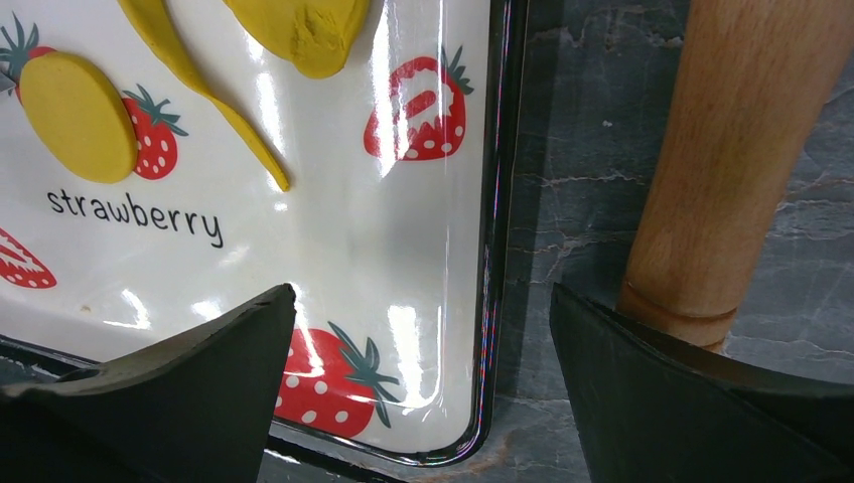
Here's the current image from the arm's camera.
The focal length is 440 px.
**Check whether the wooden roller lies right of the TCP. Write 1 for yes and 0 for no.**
1

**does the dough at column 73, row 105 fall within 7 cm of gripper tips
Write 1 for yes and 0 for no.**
0

